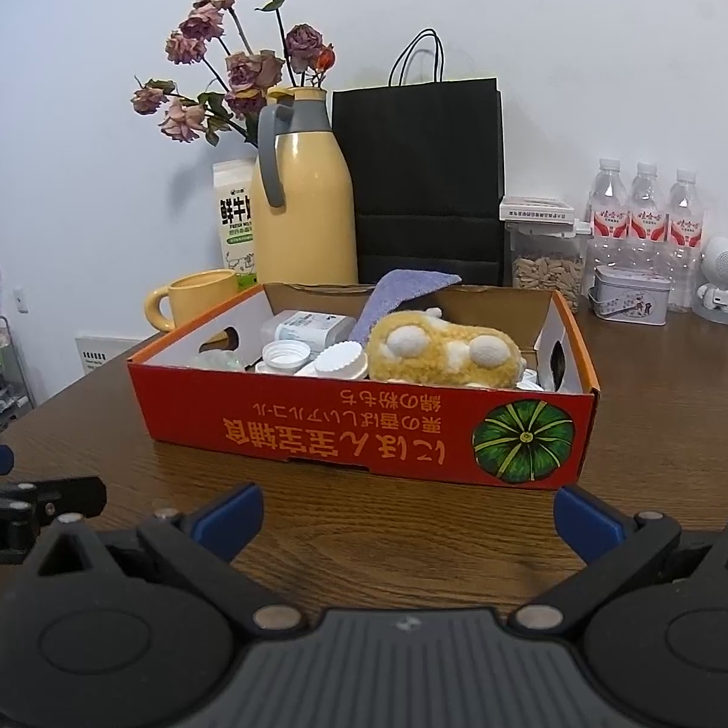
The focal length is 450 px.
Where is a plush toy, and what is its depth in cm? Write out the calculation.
Pixel: (414, 347)
Endpoints: (368, 343), (519, 351)
Size in the image = sqrt((519 - 368)^2 + (351 - 343)^2) = 151 px
True size ≈ 9.5 cm
Depth = focal length * true size / size in the image = 450 * 9.5 / 151 = 28.3 cm
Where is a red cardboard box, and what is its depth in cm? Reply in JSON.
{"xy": [440, 434], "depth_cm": 25.8}
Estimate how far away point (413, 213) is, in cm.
60.9
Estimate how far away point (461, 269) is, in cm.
61.5
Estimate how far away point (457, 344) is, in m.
0.277
